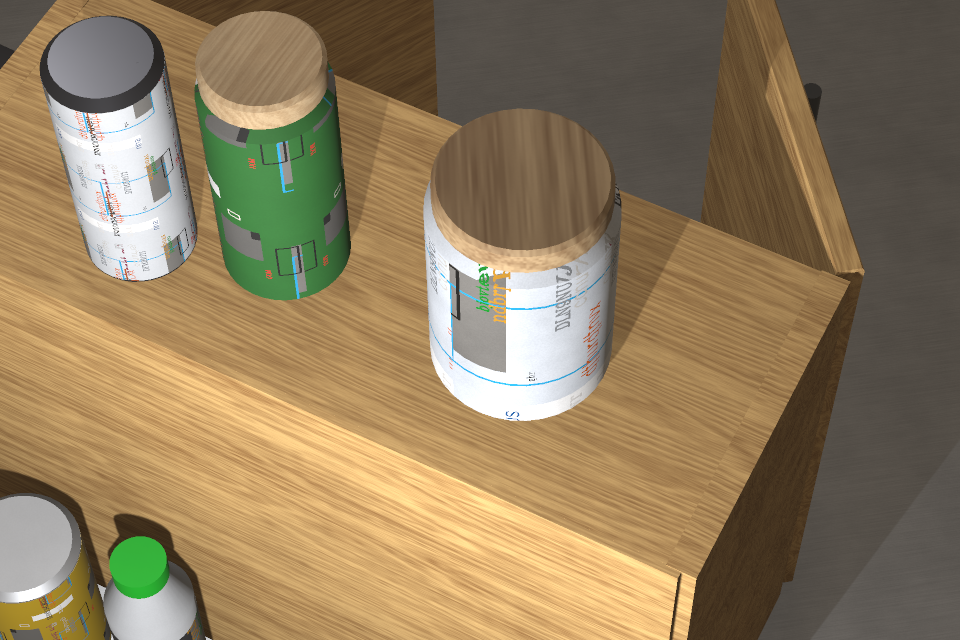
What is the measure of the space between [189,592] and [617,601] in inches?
11.66

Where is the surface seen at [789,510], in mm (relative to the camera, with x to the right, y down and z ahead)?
(163, 100, 1201)

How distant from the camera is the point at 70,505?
125.8cm

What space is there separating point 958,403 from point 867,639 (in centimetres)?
17.4

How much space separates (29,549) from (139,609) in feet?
0.23

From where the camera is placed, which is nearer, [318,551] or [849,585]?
[318,551]

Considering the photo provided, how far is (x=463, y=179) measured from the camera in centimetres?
93.2

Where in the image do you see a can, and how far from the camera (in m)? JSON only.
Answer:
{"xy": [120, 146], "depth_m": 0.974}

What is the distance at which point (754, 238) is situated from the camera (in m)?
1.23

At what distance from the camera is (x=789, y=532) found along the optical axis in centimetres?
124.4

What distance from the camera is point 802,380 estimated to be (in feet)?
3.41

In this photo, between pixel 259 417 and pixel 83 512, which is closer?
pixel 259 417

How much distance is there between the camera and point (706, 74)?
5.069ft

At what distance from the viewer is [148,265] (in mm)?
1049

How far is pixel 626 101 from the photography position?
1.53 meters

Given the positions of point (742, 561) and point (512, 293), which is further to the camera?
point (742, 561)

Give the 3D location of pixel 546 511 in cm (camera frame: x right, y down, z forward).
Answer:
(2.9, 8.4, 99.5)

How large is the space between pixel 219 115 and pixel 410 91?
469mm

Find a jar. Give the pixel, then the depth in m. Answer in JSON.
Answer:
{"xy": [273, 154], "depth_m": 0.959}
